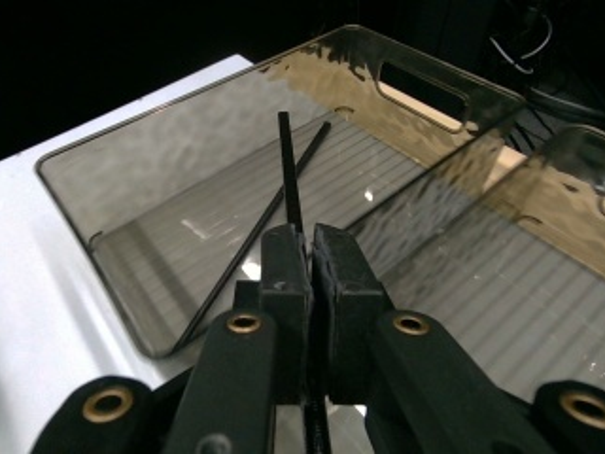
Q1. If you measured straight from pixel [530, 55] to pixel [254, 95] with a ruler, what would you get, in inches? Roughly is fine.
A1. 52 inches

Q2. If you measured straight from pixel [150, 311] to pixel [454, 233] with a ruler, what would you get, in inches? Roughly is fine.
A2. 7 inches

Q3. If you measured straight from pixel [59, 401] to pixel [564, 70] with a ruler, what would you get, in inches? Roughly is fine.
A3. 69 inches

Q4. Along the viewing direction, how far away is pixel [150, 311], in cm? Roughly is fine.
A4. 25 centimetres

